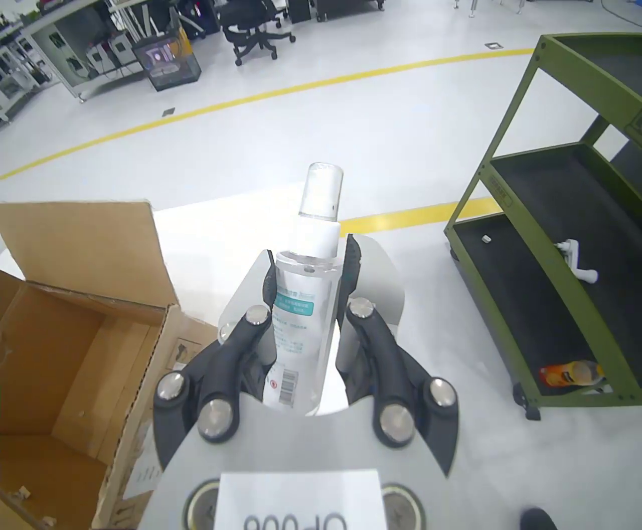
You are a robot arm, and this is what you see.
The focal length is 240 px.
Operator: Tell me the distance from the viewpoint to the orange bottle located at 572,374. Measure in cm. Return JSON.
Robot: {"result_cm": 57.6}
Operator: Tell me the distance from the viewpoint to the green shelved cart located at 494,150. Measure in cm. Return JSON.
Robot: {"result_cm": 66.8}
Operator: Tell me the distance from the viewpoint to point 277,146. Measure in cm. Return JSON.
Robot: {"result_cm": 163.5}
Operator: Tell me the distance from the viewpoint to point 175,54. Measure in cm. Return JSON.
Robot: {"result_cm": 214.8}
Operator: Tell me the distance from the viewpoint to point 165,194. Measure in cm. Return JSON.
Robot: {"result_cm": 158.2}
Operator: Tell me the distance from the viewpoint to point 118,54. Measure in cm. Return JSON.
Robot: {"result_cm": 235.3}
